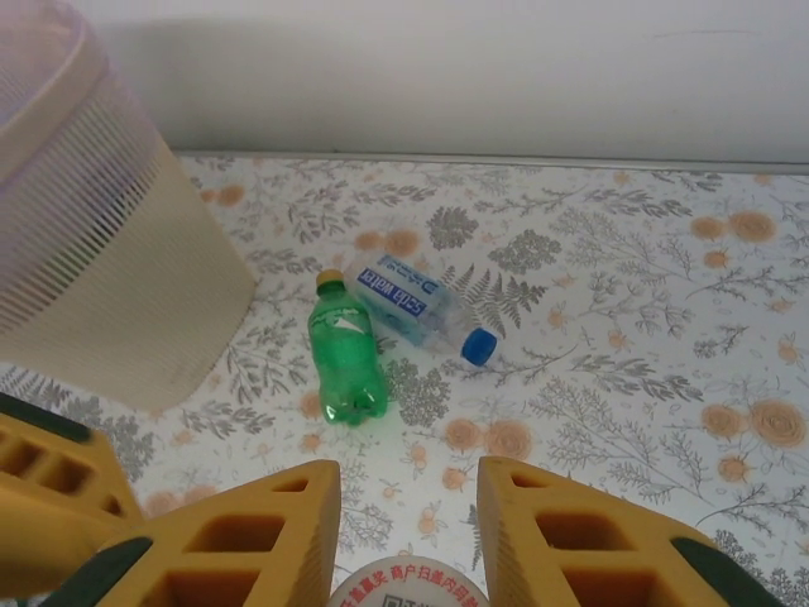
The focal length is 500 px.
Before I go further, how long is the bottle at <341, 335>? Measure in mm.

About 160 millimeters

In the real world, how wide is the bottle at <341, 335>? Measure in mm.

About 59 millimeters

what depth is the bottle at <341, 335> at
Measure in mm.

About 455 millimeters

